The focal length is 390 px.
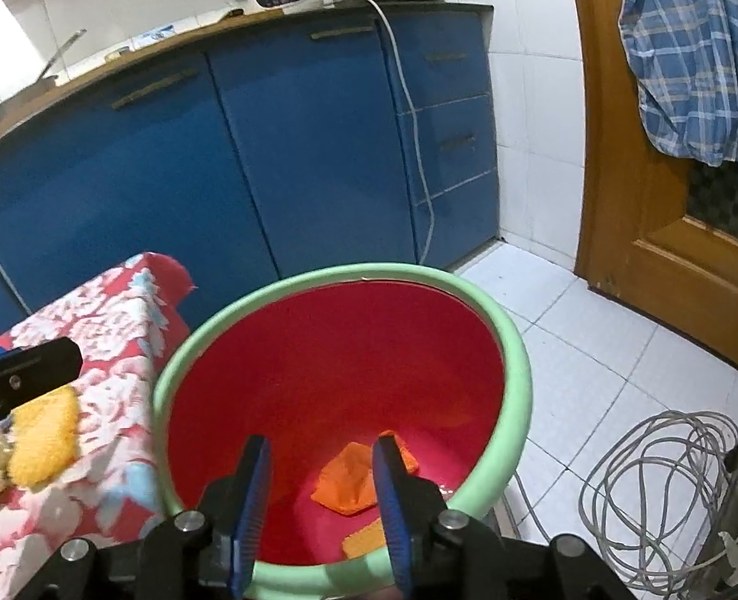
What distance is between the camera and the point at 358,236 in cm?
89.7

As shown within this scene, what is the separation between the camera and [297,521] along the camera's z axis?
36.8cm

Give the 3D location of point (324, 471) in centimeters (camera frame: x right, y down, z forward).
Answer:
(-4.7, 19.1, 40.9)

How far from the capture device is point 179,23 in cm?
82.2

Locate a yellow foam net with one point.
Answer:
[366, 541]

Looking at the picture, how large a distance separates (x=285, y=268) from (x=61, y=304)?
1.591 ft

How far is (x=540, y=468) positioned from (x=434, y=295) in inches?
22.36

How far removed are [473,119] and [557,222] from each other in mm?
393

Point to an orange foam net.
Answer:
(350, 479)

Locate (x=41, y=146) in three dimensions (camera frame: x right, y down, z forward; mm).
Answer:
(-486, -260, 412)

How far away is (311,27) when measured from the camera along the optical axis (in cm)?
61.7

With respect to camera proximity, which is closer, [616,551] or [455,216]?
[616,551]

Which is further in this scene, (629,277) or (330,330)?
(629,277)

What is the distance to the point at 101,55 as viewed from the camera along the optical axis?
71.4 centimetres

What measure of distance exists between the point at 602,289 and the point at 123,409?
1.142 metres

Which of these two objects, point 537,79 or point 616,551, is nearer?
point 616,551

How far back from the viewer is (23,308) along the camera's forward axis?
478mm

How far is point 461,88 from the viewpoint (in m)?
0.920

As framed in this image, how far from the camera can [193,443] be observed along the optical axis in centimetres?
25.0
